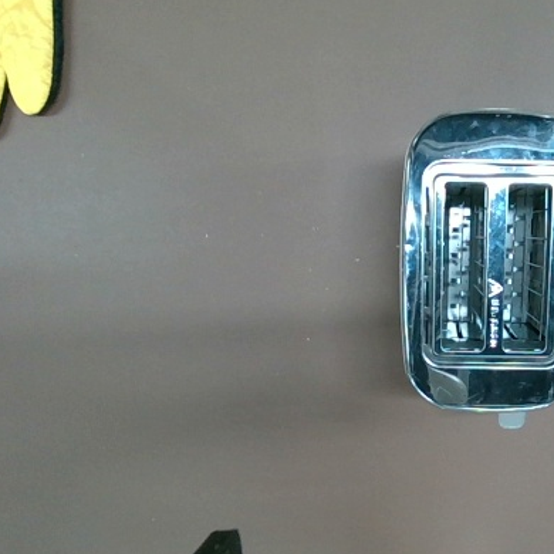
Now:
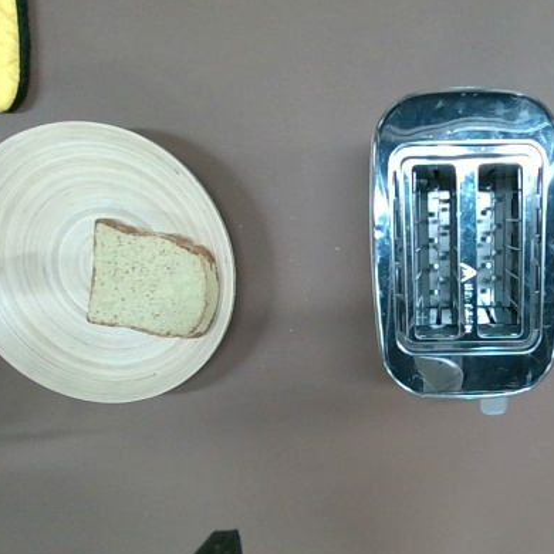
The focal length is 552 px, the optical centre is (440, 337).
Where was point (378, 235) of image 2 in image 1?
[408, 248]
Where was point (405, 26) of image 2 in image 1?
[433, 46]
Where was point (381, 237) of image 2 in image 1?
[411, 251]
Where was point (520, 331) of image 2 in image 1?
[544, 347]
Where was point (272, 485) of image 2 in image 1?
[281, 493]
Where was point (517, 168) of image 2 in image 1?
[545, 188]
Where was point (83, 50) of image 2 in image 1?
[115, 57]
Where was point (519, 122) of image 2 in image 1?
[550, 144]
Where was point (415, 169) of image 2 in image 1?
[447, 186]
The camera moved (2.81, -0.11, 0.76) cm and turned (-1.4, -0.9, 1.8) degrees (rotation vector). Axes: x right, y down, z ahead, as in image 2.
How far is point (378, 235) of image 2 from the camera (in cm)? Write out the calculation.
Match in image 1: (408, 248)
Lens distortion: small
Corrected for the turn = (408, 248) rotated by (1.4, 0.9, -1.8) degrees = (414, 235)
Disparity in x = 414 - 378 = 36 px
Pixels from centre = 414 - 440 = -26 px
Depth = (focal length * move right - pixels from centre * move ahead) / disparity = (552 * 2.81 - (-26) * 0.76) / 36 = (1551.12 - (-19.76)) / 36 = 1570.88 / 36 = 43.6 cm
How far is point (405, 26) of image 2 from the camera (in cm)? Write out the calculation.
Match in image 1: (433, 46)
Lens distortion: small
Corrected for the turn = (433, 46) rotated by (1.4, 0.9, -1.8) degrees = (432, 29)
Disparity in x = 432 - 405 = 27 px
Pixels from centre = 432 - 440 = -8 px
Depth = (focal length * move right - pixels from centre * move ahead) / disparity = (552 * 2.81 - (-8) * 0.76) / 27 = (1551.12 - (-6.08)) / 27 = 1557.2 / 27 = 57.7 cm
